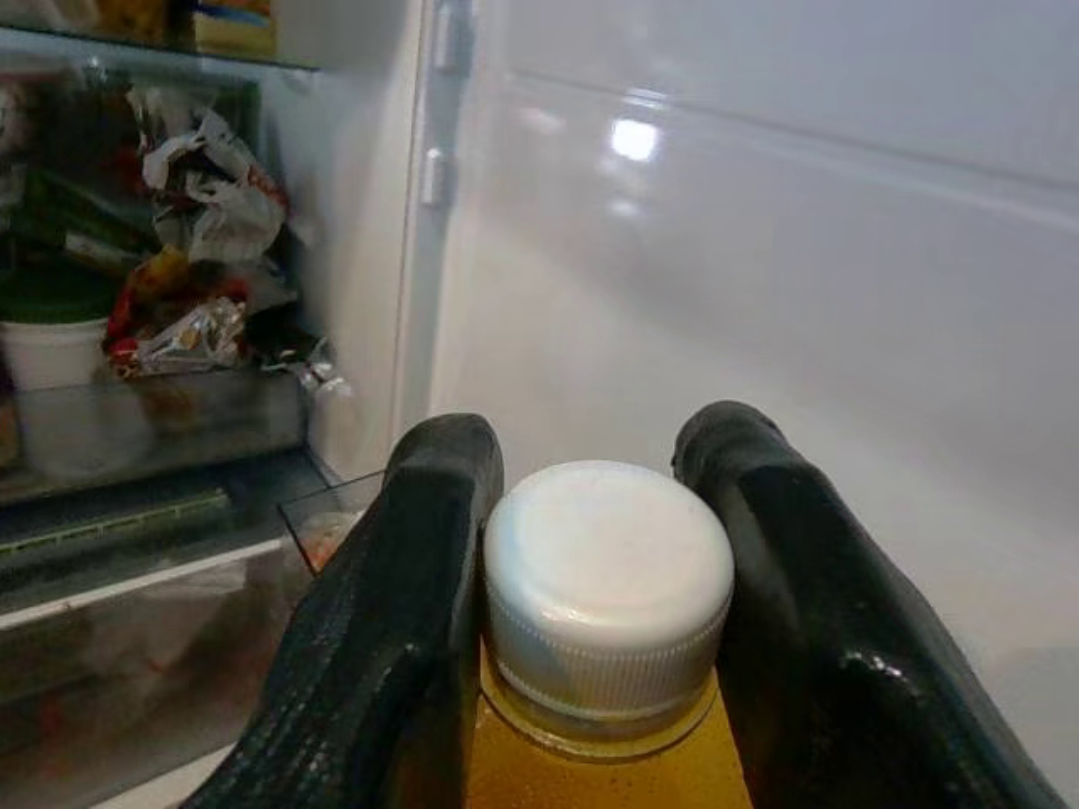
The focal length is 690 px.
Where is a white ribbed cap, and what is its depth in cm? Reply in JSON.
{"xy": [609, 563], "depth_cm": 6.9}
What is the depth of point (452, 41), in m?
0.41
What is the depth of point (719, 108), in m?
0.27
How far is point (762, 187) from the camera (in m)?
0.26
